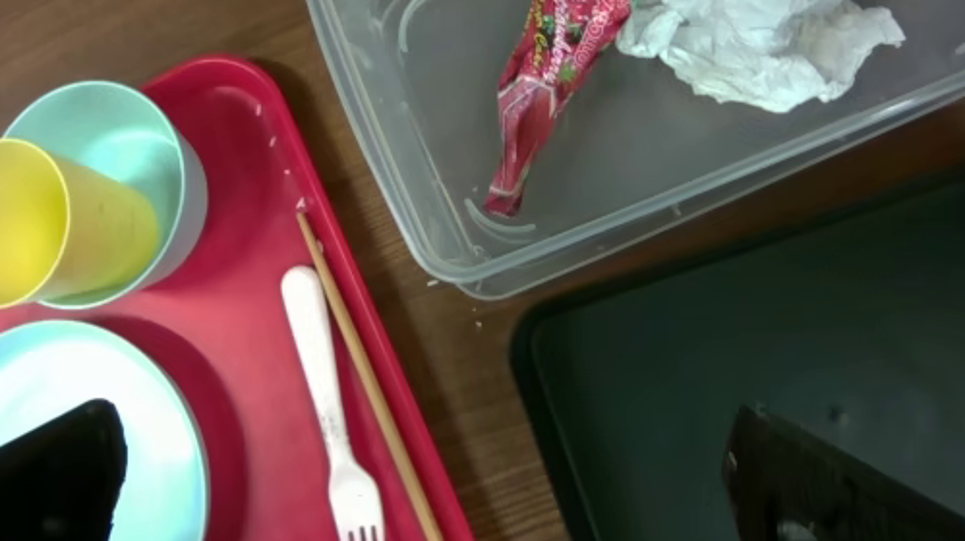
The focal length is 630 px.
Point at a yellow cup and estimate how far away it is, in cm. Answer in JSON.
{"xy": [45, 230], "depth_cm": 32.6}
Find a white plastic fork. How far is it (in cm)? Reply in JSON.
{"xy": [354, 487], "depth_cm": 31.2}
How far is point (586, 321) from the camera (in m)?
0.311
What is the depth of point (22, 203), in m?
0.311
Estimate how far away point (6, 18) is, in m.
0.407
